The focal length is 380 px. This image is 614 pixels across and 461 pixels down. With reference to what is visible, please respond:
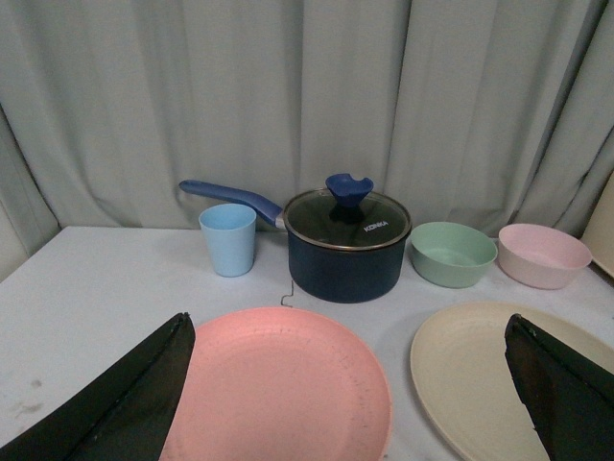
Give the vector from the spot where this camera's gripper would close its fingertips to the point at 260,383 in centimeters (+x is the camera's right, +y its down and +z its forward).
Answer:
(-5.6, 12.8, 28.6)

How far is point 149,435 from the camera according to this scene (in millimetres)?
79

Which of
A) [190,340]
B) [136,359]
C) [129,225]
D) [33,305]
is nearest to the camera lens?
[136,359]

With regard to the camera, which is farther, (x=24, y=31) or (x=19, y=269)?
(x=19, y=269)

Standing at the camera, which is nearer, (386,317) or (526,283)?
(386,317)

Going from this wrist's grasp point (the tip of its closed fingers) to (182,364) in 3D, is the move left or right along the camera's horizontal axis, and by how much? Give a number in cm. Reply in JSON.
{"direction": "left", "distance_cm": 3.9}

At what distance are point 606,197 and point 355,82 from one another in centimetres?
41.5

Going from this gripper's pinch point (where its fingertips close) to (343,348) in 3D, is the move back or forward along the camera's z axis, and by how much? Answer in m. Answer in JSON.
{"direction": "forward", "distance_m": 0.308}

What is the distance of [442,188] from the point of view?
1.917 feet

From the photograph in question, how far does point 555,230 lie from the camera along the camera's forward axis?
1.937 feet

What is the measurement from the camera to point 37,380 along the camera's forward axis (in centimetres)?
39.2

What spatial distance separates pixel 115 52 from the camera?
18.50 inches

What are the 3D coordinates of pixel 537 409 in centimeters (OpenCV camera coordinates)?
(5.3, 4.0, 8.7)

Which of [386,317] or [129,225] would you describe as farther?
[129,225]

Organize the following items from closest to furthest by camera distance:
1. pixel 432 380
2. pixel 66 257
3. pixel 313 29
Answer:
pixel 432 380, pixel 313 29, pixel 66 257

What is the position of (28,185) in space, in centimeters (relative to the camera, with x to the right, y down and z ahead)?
(-42.4, -7.6, 57.7)

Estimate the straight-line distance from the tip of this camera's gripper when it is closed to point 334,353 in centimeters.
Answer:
32.8

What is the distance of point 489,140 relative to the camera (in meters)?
0.552

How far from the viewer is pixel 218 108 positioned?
51.6 centimetres

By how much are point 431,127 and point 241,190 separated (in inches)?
11.17

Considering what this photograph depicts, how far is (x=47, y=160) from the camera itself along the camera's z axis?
0.568 meters

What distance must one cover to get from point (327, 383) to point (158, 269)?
311 mm

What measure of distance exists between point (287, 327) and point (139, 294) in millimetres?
217

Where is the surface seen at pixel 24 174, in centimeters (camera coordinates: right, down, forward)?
(-42.4, -9.3, 56.9)

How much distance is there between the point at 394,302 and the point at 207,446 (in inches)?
11.27

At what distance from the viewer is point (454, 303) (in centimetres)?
50.7

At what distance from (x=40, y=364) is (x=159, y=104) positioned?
346 millimetres
